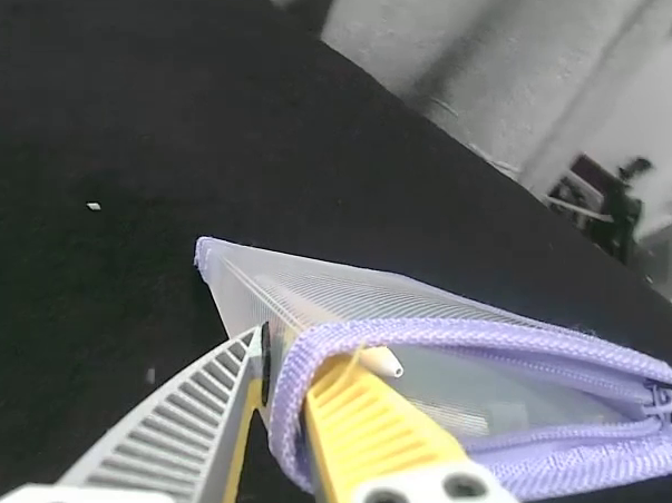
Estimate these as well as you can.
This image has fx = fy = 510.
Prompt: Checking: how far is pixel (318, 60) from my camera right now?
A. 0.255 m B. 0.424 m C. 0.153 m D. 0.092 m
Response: B. 0.424 m

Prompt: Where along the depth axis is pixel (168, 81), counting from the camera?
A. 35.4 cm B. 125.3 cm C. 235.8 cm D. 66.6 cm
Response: A. 35.4 cm

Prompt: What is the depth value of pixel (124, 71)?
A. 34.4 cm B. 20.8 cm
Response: A. 34.4 cm

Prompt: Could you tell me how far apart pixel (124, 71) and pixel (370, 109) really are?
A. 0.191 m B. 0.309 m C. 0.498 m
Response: A. 0.191 m

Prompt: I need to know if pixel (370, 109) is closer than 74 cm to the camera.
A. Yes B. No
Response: A. Yes

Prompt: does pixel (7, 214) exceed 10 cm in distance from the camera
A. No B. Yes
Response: B. Yes

